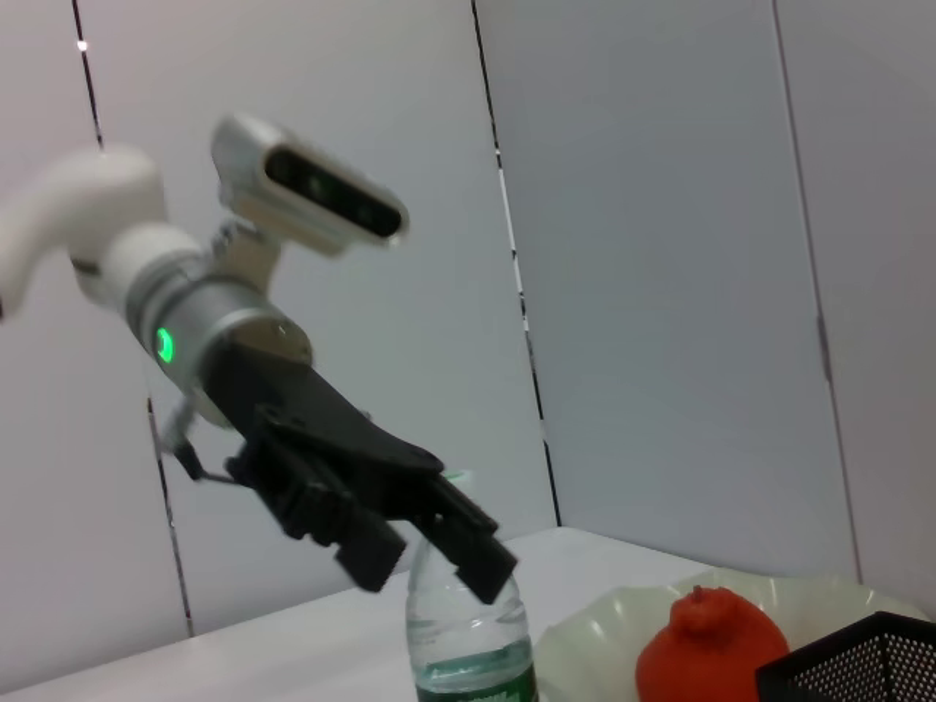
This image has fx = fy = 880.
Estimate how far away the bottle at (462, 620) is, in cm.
42.5
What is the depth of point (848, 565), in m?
0.66
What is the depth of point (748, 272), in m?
0.70
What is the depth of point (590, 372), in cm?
91.4
